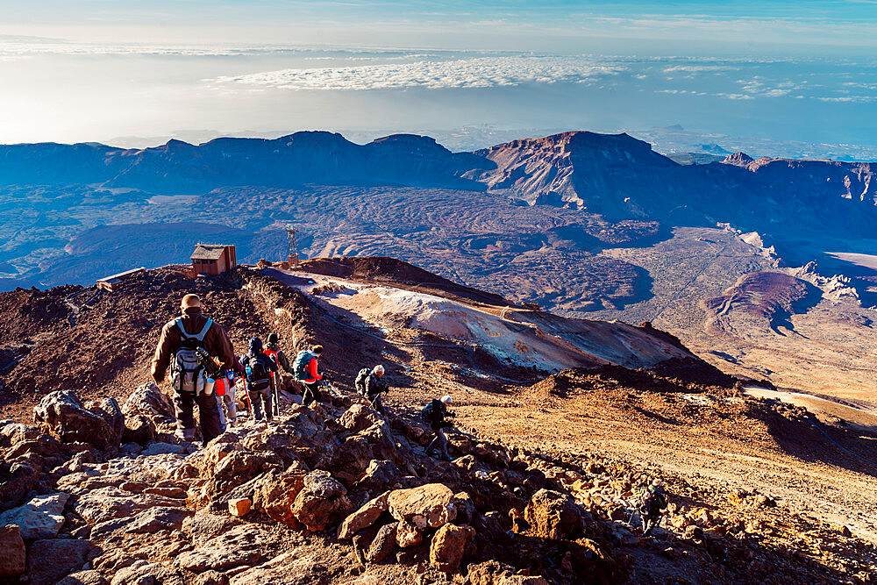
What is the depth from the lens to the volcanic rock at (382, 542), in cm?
432.8
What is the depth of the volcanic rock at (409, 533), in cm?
432.8
